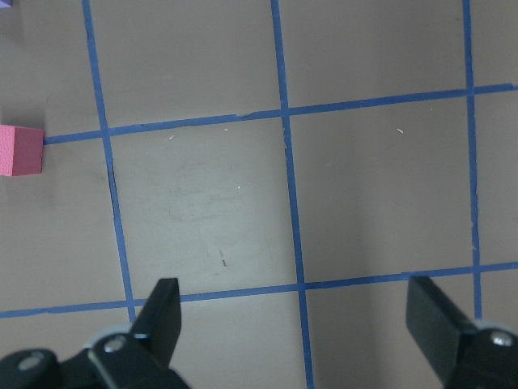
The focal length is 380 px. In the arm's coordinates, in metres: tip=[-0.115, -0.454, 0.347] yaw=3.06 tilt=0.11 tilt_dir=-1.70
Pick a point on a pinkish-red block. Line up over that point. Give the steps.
Pinkish-red block: pixel (20, 142)
Spot straight below the gripper: (279, 196)
Offset right in the image ≈ -0.315 m
Offset up in the image ≈ 0.075 m
Image right, in the arm's axes = (cos(yaw), sin(yaw)) = (cos(3.06), sin(3.06)) = (-0.997, 0.082)
Image up, in the arm's axes = (-sin(yaw), cos(yaw)) = (-0.082, -0.997)
Move = offset right × image right + offset up × image up = -0.315 × (-0.997, 0.082) + 0.075 × (-0.082, -0.997) = (0.308, -0.101) m
Target = tip + move = (-0.115, -0.454) + (0.308, -0.101) = (0.193, -0.555) m
Distance to move = √(0.308² + (-0.101)²) = 0.324 m
Lined up already (within 0.02 m)? 0.324 ≥ 0.02, so no
